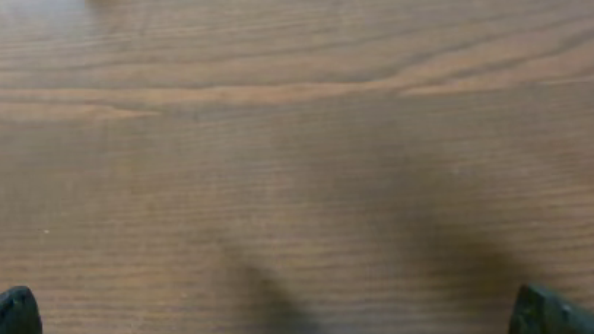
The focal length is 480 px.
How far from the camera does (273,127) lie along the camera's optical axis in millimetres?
263

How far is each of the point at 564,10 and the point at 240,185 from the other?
0.776 feet

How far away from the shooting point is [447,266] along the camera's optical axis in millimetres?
203

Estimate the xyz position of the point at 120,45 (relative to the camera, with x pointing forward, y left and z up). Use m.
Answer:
(0.328, 0.126, 0.086)

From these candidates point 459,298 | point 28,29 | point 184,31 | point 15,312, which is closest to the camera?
point 15,312

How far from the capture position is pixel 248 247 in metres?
0.216

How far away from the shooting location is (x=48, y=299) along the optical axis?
0.207 m

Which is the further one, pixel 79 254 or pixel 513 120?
pixel 513 120

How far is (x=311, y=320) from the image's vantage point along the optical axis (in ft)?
0.633

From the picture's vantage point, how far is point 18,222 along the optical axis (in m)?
0.236

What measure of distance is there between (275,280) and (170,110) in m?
0.130

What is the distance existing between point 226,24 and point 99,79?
9.6 cm

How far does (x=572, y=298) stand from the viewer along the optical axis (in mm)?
191

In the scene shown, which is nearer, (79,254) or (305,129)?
(79,254)

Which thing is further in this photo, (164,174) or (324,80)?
(324,80)

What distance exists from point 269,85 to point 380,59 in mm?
70

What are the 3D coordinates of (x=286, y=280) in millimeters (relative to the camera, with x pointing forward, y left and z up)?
(204, 5, -49)

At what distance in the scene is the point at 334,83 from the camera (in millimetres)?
282

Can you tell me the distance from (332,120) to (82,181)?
0.140m

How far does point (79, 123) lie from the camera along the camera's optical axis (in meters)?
0.280

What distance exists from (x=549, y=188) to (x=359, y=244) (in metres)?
0.092

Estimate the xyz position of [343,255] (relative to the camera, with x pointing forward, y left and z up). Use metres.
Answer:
(0.210, -0.020, -0.039)

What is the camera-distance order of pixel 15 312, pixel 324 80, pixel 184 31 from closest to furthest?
pixel 15 312, pixel 324 80, pixel 184 31
